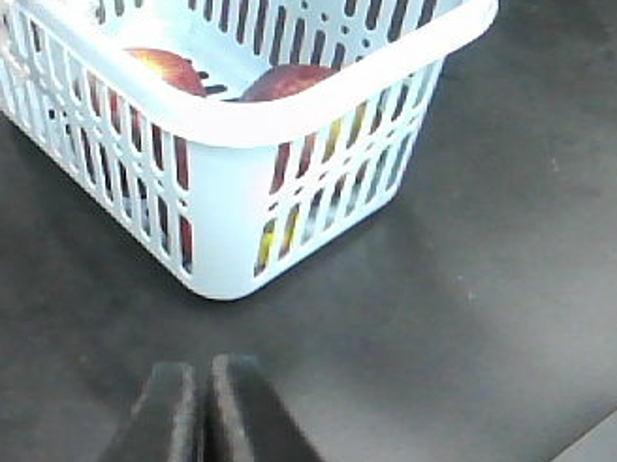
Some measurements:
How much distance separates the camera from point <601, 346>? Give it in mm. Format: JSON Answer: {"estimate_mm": 489}
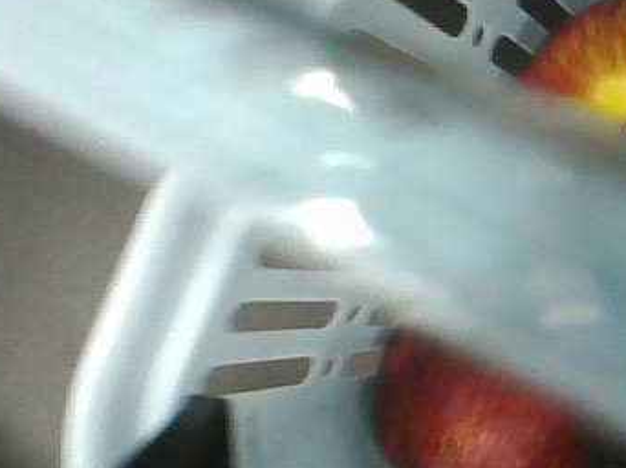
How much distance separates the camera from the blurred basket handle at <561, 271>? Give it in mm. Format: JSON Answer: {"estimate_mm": 60}
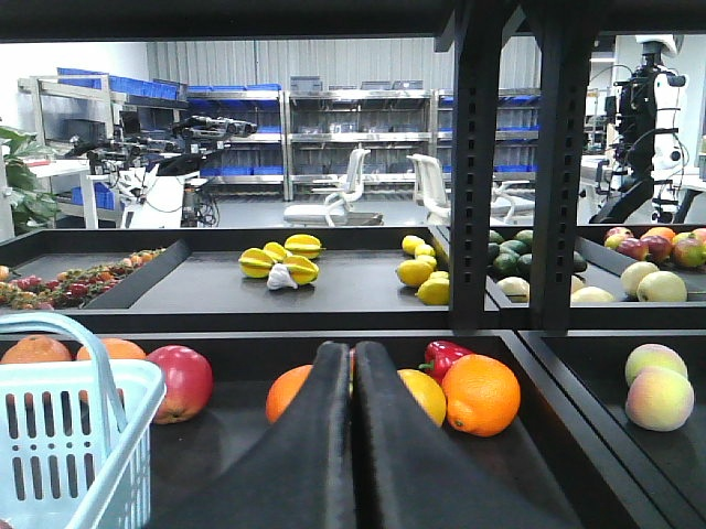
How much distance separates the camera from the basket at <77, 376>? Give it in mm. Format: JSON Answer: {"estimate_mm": 507}
